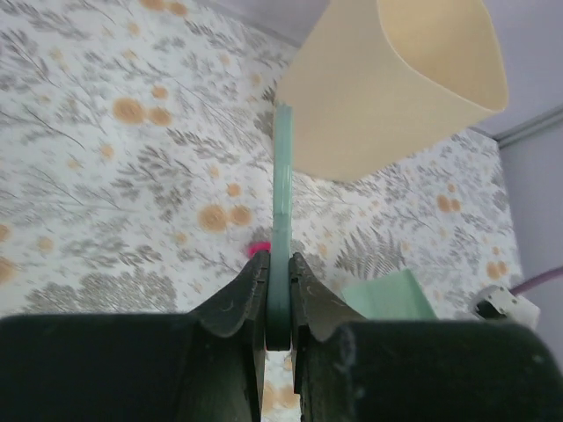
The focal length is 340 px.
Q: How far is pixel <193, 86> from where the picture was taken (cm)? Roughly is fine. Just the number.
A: 51
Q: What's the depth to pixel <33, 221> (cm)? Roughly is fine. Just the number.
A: 37
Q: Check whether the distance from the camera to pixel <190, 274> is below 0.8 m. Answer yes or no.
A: yes
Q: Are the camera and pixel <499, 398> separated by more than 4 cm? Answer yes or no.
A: no
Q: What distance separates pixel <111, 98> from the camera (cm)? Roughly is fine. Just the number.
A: 45
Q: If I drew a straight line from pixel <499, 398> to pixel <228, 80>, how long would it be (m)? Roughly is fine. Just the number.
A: 0.57
